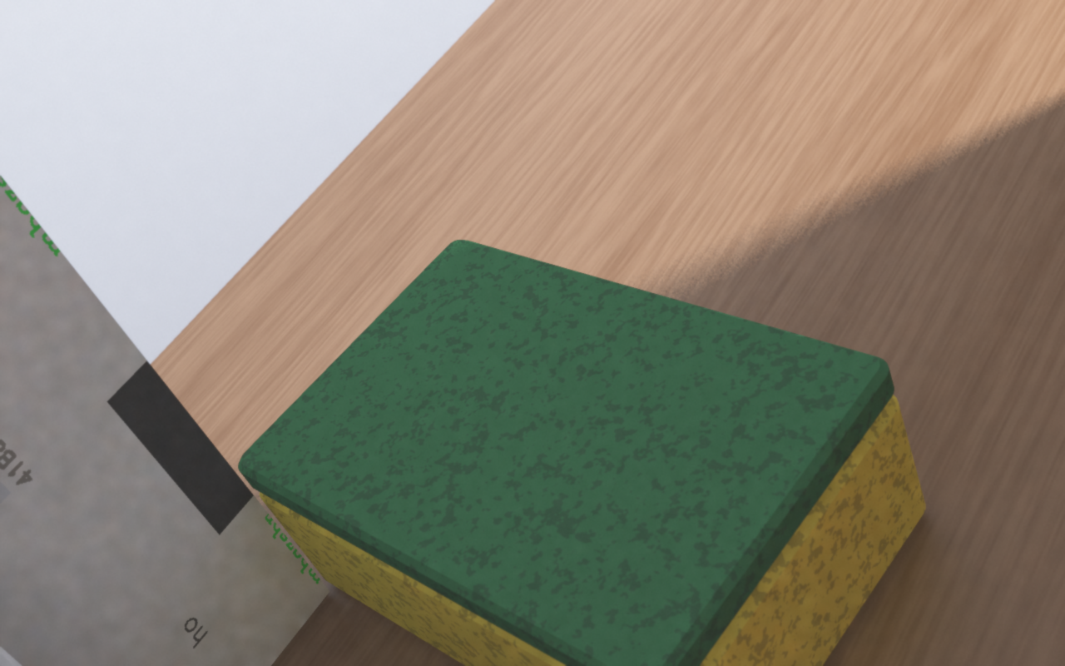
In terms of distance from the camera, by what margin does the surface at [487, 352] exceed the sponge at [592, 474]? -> 26 millimetres
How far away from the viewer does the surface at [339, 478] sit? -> 193 millimetres
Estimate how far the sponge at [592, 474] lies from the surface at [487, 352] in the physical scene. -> 34 millimetres
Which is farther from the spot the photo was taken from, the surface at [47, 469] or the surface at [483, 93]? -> the surface at [483, 93]
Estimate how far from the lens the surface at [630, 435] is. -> 178 millimetres
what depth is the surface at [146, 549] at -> 192 millimetres
